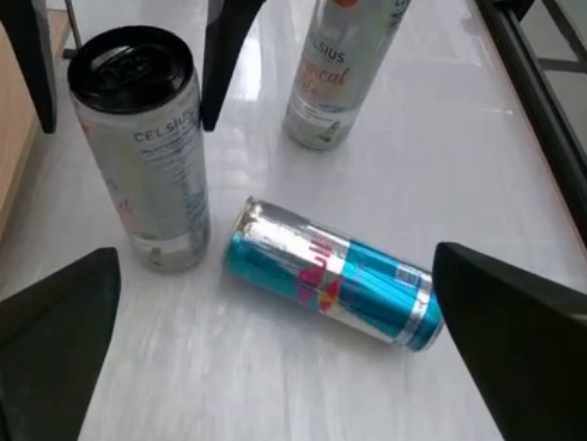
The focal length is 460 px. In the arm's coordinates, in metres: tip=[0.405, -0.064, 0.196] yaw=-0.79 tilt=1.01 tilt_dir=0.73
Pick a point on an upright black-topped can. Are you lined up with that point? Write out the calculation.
Upright black-topped can: at (142, 141)
Going straight down, the gripper lands at: (218, 430)
Gap right in the image ≈ -0.045 m
Gap up in the image ≈ 0.084 m
Image right, in the arm's axes = (cos(yaw), sin(yaw)) = (cos(-0.79), sin(-0.79)) = (0.704, -0.710)
Image up, in the arm's axes = (-sin(yaw), cos(yaw)) = (0.710, 0.704)
Move = gap right × image right + gap up × image up = -0.045 × (0.704, -0.710) + 0.084 × (0.710, 0.704) = (0.028, 0.091) m
Goal = tip + move = (0.405, -0.064) + (0.028, 0.091) = (0.433, 0.027) m
Length of the move = √(0.028² + 0.091²) = 0.095 m
Lined up (within 0.02 m)? 0.095 ≥ 0.02, so no
